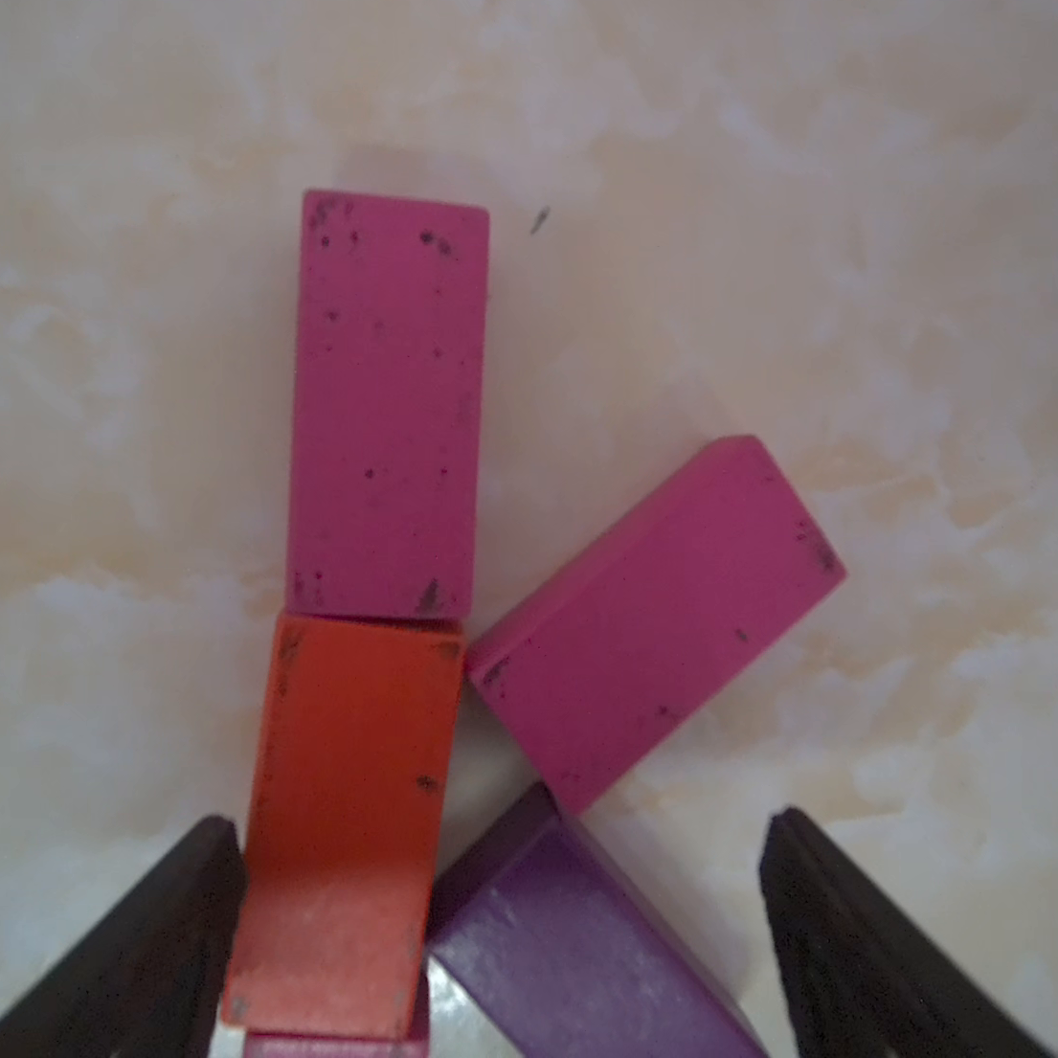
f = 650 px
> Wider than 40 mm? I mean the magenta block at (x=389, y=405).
no
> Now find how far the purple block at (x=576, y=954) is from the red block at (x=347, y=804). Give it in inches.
About 1.8 in apart.
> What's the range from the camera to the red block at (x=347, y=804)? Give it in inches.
4.0 in, roughly.
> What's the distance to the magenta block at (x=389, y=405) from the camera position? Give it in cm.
Roughly 10.0 cm from the viewpoint.
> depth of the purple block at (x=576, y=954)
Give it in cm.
Looks like 10.6 cm.
